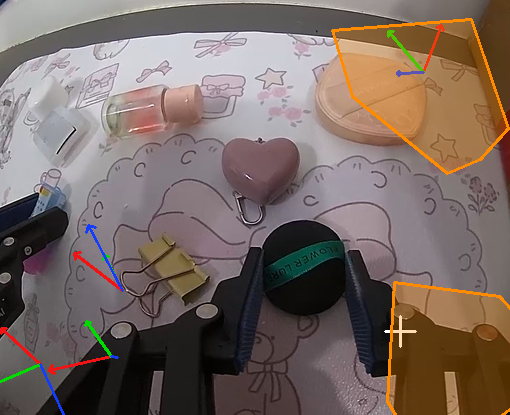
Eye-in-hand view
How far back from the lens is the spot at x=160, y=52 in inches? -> 7.6 in
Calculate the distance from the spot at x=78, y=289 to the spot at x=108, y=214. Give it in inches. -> 1.9 in
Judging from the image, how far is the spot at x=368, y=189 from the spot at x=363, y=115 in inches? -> 1.5 in
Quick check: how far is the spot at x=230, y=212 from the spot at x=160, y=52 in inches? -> 5.8 in
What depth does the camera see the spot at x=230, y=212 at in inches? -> 5.6 in
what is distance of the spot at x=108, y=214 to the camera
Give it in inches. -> 5.9 in
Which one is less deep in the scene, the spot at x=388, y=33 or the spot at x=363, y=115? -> the spot at x=363, y=115
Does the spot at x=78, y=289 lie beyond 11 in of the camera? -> no
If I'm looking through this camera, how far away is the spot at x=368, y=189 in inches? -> 5.3 in
